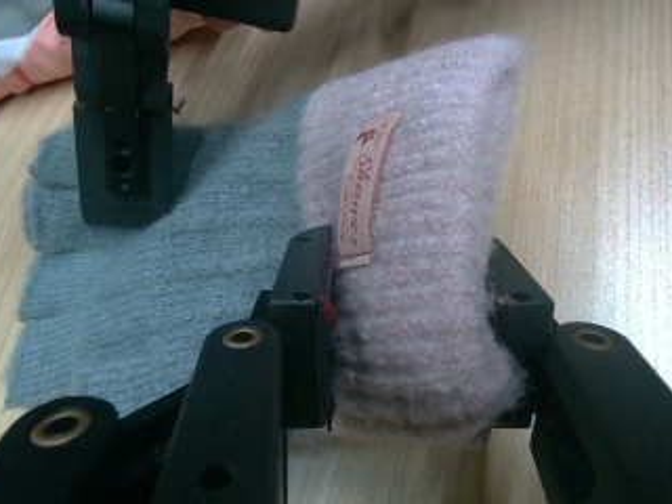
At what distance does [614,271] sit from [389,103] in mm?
68

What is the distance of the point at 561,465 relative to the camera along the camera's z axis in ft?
0.21

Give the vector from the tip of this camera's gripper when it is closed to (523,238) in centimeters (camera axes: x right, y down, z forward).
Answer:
(3.7, -1.1, 0.7)

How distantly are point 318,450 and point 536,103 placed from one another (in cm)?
11.8

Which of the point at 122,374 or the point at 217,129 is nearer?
the point at 122,374

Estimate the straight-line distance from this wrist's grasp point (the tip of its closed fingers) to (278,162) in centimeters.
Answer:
4.9

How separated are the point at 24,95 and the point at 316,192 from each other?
0.21 meters

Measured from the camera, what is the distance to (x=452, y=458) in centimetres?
10.2

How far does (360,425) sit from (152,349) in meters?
0.05

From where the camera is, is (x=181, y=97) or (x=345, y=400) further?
(x=181, y=97)

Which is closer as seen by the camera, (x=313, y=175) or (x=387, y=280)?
(x=387, y=280)

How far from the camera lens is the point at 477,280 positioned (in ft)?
0.26

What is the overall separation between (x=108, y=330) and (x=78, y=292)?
0.03 m

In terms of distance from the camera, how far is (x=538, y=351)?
72 millimetres

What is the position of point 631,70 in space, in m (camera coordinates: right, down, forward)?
(0.088, -0.054, 0.132)

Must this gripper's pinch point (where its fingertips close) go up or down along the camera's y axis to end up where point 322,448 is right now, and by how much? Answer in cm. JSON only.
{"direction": "down", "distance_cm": 4.1}

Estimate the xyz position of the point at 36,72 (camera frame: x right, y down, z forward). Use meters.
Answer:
(-0.140, -0.084, 0.216)

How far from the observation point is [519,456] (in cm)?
9.8

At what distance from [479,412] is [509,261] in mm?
28

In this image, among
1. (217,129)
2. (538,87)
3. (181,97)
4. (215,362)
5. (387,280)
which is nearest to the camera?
(215,362)

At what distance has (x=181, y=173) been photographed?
15.3cm

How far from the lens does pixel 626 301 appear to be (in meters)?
0.10

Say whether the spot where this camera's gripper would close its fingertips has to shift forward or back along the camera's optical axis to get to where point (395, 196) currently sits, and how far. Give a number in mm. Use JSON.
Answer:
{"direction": "back", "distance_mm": 25}

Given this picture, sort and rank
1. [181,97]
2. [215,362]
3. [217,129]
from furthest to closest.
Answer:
1. [181,97]
2. [217,129]
3. [215,362]

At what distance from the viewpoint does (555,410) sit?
0.210 feet

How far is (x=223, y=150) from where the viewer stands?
15.3 centimetres

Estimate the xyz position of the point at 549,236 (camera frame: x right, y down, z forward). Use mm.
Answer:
(56, -4, 118)
